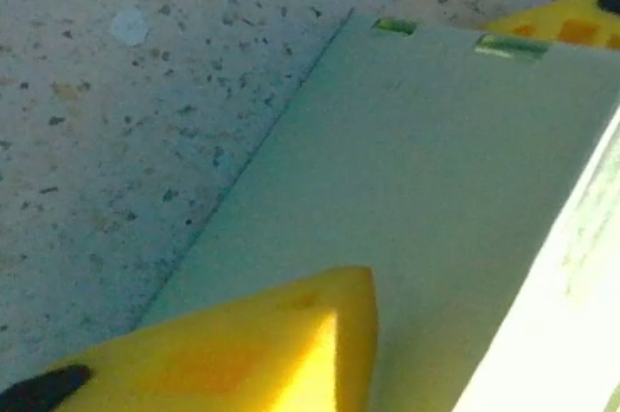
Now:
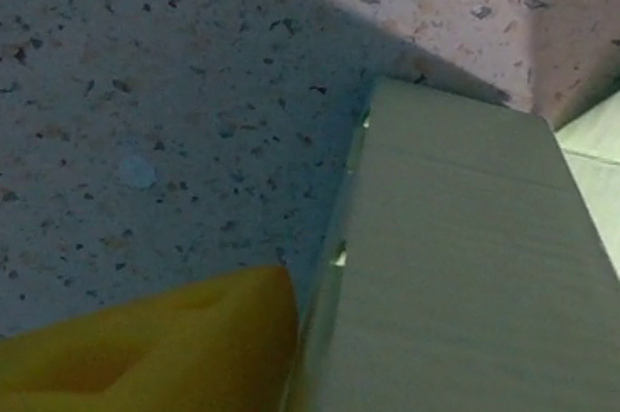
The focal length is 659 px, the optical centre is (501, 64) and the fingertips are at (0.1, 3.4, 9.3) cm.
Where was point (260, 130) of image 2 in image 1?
[255, 28]
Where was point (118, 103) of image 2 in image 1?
out of view
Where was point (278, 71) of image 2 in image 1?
out of view
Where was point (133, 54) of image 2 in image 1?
out of view
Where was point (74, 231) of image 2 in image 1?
[29, 66]
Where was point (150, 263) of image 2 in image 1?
[90, 126]
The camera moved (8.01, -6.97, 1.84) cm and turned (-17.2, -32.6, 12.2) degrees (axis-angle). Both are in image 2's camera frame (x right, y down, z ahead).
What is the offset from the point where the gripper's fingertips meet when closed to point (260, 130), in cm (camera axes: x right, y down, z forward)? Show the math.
Match in image 1: (255, 28)
Lens distortion: small
Without the rotation = (255, 28) rotated by (17.2, 32.6, -12.2) degrees = (616, -164)
Disparity in x = 616 - 260 = 356 px
Pixels from centre = 616 - 501 = 115 px
Depth = (focal length * move right - pixels from centre * move ahead) / disparity = (659 * 8.01 - 115 * 1.84) / 356 = (5278.59 - 211.6) / 356 = 5066.99 / 356 = 14.2 cm
Right of the camera = (x - centre x) * depth / focal length = (260 - 501) * 14.2 / 659 = -5.2 cm
Down from the camera = (y - centre y) * depth / focal length = (130 - 64) * 14.2 / 659 = 1.4 cm
Offset = (right, down, depth) - fingertips = (-5.2, 1.4, 14.2) - (0.1, 3.4, 9.3) = (-5.3, -2.0, 4.9) cm
Would closing now pinch that exact spot? no
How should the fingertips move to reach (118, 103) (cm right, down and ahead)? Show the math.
Match in image 1: out of view, so can't triangulate
Estimated depth ≈ 13.4 cm
Right of the camera = (x - centre x) * depth / focal length = (118 - 501) * 13.4 / 659 = -7.8 cm
Down from the camera = (y - centre y) * depth / focal length = (103 - 64) * 13.4 / 659 = 0.8 cm
Offset = (right, down, depth) - fingertips = (-7.8, 0.8, 13.4) - (0.1, 3.4, 9.3) = (-7.9, -2.6, 4.1) cm
Would closing now pinch that exact spot? no
